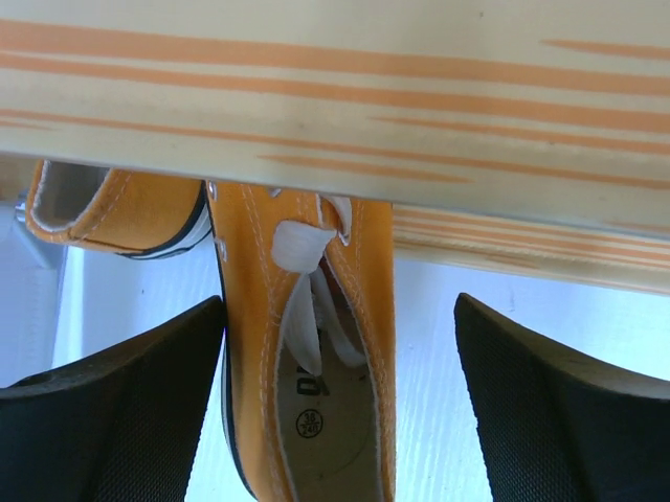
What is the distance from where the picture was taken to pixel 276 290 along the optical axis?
0.329ft

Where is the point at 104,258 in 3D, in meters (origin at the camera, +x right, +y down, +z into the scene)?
(-0.134, 0.003, 0.230)

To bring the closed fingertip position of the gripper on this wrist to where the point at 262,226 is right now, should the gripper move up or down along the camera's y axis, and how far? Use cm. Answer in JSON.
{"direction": "up", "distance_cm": 2.5}

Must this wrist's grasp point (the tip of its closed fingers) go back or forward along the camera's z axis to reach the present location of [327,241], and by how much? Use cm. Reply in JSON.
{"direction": "back", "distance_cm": 5.2}

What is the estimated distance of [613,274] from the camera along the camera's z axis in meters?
0.179

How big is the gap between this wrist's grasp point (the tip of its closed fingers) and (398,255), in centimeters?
5.4

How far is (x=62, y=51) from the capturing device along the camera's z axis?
0.066 meters

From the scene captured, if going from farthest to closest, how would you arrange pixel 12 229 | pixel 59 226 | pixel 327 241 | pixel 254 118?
pixel 12 229 > pixel 59 226 > pixel 327 241 > pixel 254 118

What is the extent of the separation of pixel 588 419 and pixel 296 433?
77 millimetres

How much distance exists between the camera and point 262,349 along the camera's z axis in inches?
4.09

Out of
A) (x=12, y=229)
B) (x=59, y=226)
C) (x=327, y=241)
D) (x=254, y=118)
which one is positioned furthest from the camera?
(x=12, y=229)

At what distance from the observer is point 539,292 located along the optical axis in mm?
195

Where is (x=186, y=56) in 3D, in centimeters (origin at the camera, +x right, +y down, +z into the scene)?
(-2.4, -3.0, 6.2)

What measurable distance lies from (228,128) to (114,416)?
5.9cm

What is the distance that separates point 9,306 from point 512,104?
0.749 feet

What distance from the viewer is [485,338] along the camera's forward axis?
0.117 metres

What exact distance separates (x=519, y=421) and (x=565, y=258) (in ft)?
0.362

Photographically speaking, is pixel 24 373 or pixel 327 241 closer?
pixel 327 241

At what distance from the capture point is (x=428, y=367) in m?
0.203

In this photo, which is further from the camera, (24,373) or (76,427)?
(24,373)

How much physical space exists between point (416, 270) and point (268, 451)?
119 millimetres

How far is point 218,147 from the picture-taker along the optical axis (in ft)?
0.198

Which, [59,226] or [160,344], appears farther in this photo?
[59,226]

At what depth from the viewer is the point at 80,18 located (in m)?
0.065

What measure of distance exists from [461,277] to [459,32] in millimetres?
155

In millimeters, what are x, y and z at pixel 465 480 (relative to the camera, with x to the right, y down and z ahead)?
(62, 113, 201)

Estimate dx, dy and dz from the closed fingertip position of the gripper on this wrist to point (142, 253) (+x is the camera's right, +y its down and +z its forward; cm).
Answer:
(-8.1, -1.8, 2.2)
